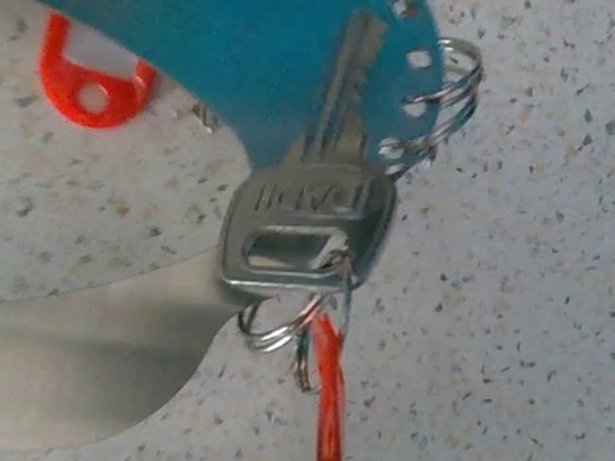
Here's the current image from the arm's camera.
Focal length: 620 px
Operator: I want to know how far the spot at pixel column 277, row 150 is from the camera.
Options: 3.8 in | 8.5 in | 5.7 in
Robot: 5.7 in
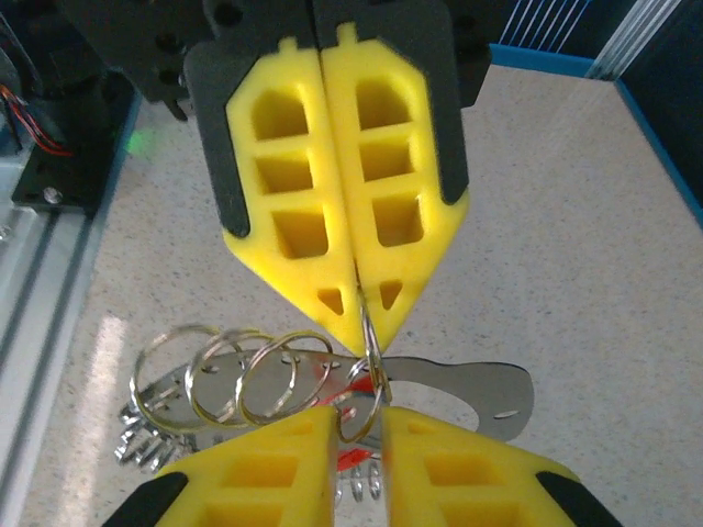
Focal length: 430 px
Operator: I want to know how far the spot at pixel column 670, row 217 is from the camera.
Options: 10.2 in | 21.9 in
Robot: 21.9 in
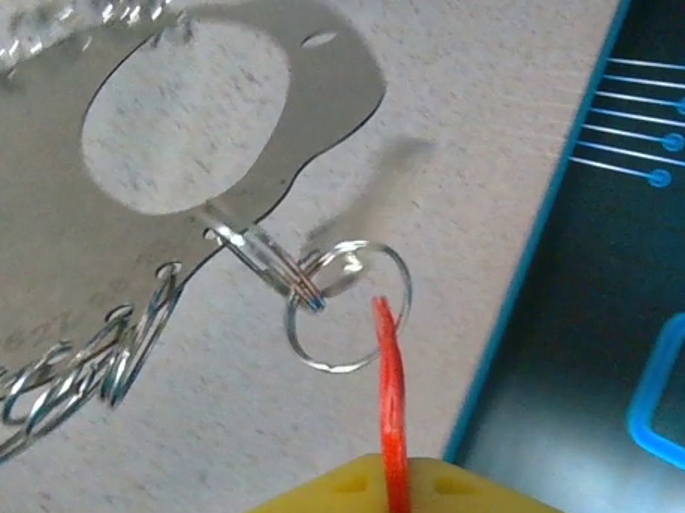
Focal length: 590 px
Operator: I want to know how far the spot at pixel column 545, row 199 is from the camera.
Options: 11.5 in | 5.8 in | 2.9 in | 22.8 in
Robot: 22.8 in
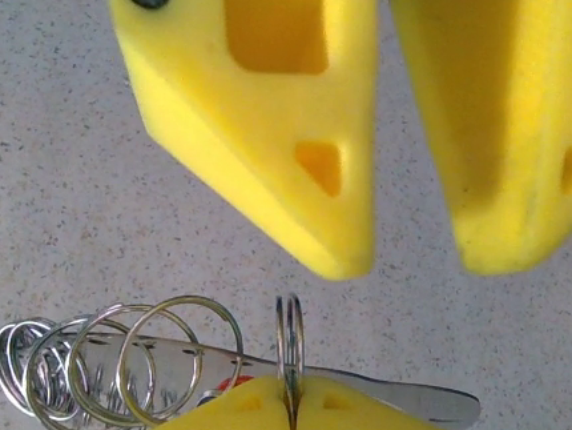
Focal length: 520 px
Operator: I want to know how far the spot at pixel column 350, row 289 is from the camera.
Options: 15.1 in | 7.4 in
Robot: 15.1 in
